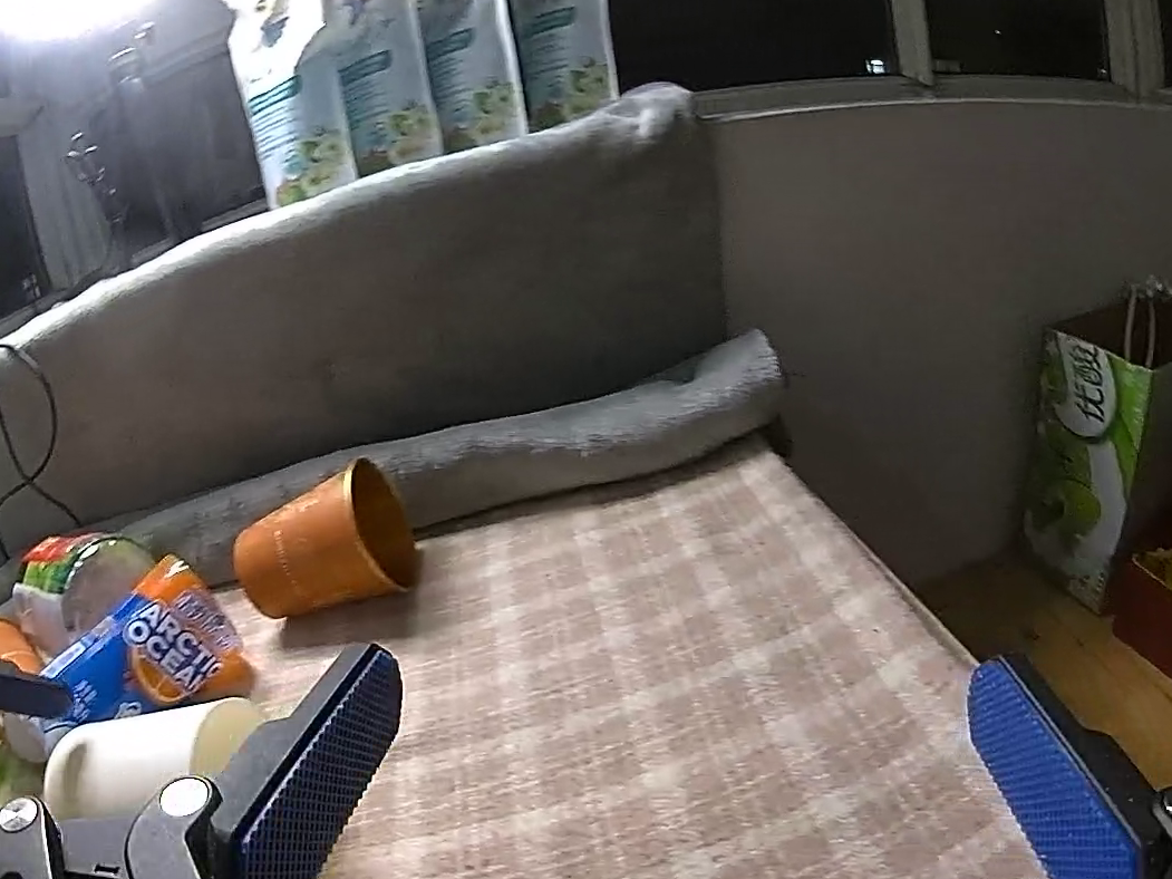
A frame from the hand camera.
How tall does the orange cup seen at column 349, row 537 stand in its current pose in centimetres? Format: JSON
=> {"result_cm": 6.5}
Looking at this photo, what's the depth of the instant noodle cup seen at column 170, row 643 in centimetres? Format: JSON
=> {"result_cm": 25.2}
